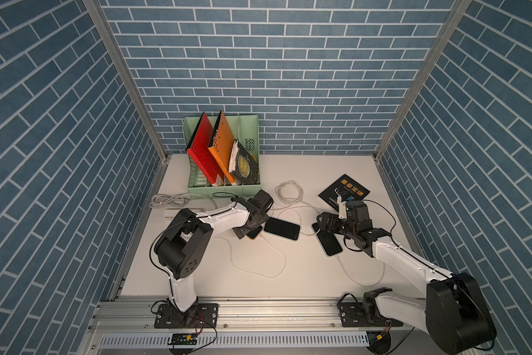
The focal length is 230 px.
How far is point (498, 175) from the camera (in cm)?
63.8
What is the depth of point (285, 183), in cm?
110.0
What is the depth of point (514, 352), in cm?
60.4
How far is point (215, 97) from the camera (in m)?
1.003
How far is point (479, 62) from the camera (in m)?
0.694
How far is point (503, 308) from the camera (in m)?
0.629
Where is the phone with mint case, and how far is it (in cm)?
(286, 229), 95.1 cm
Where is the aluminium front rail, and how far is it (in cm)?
(149, 317), 74.6 cm
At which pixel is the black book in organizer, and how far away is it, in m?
(243, 164), 0.985 m
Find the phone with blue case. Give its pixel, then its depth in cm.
(328, 241), 91.6 cm
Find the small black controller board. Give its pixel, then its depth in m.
(190, 338), 0.732 m
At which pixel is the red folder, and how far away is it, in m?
(197, 146), 0.864 m
